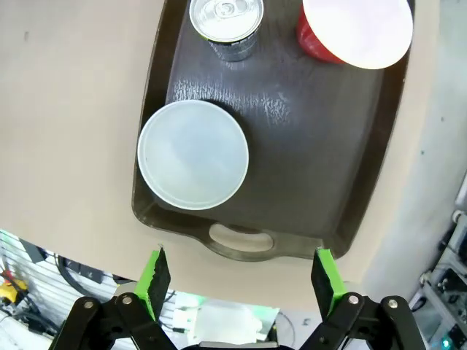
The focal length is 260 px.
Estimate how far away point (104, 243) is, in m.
0.364
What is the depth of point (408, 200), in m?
1.382
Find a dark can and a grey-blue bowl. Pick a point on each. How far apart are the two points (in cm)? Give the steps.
Dark can: at (227, 22), depth ≈ 16.0 cm
Grey-blue bowl: at (193, 155), depth ≈ 31.0 cm
Gap across the image ≈ 9.2 cm
Depth gap = 31.0 − 16.0 = 15.0 cm
Distance = √(gap across the image² + depth gap²) = √(9.2² + 15.0²) = 17.6 cm
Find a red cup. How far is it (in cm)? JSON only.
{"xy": [354, 30], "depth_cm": 16.6}
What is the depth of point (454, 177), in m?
1.325
